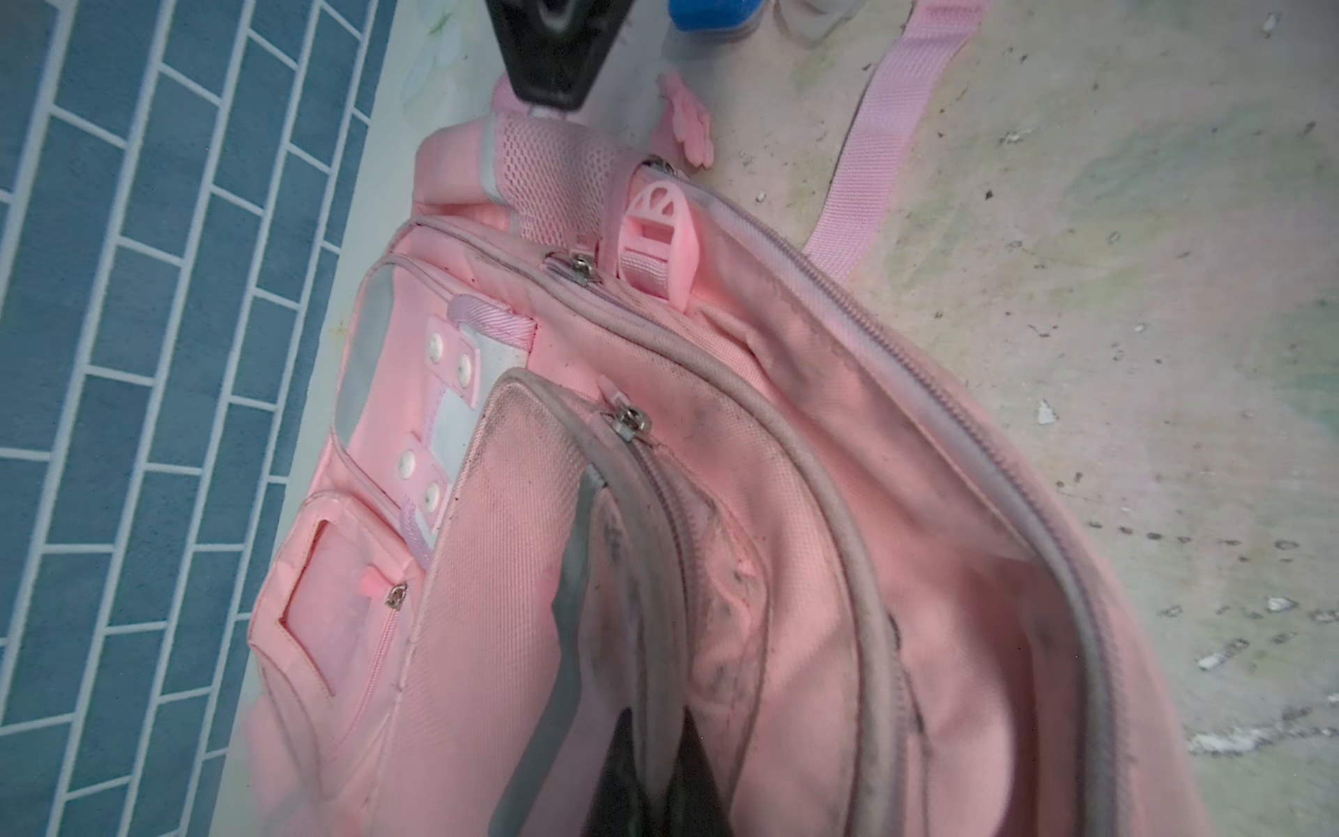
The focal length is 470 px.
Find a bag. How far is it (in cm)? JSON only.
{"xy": [621, 381], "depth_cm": 15.2}
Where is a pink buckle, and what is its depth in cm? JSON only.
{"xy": [657, 236], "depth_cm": 15.0}
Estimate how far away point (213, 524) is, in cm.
41.7
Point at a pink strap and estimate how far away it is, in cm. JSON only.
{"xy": [941, 27], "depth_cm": 17.8}
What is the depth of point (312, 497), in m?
0.27
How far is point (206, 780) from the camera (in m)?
0.44
